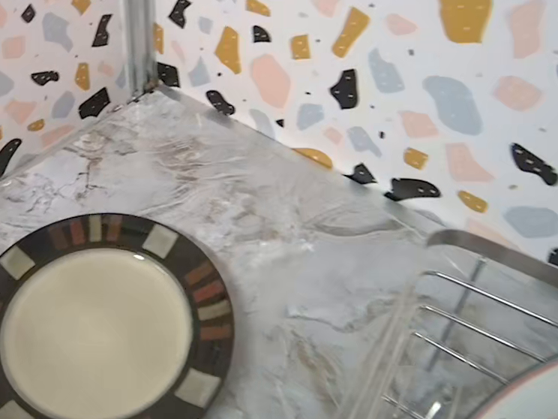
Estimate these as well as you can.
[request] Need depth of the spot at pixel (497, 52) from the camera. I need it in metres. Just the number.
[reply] 0.488
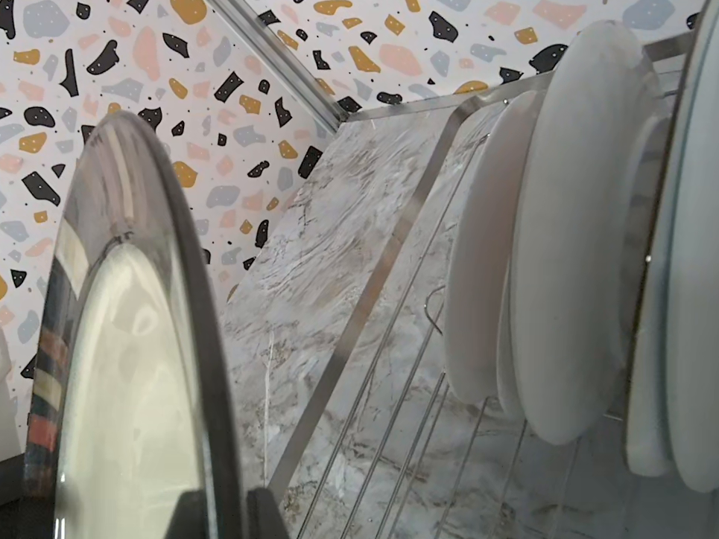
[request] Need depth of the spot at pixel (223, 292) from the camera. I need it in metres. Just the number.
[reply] 0.829
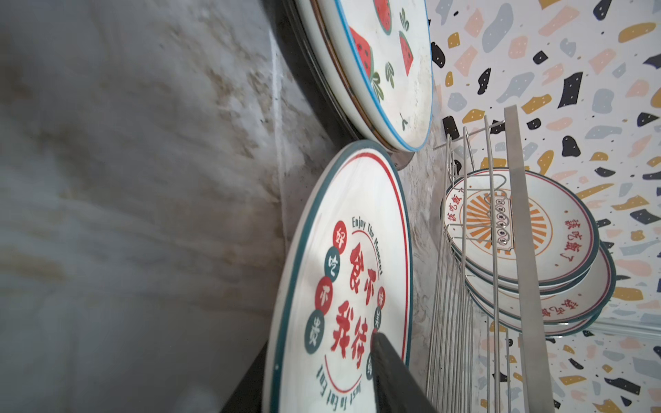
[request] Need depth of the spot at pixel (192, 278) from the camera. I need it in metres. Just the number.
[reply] 0.090
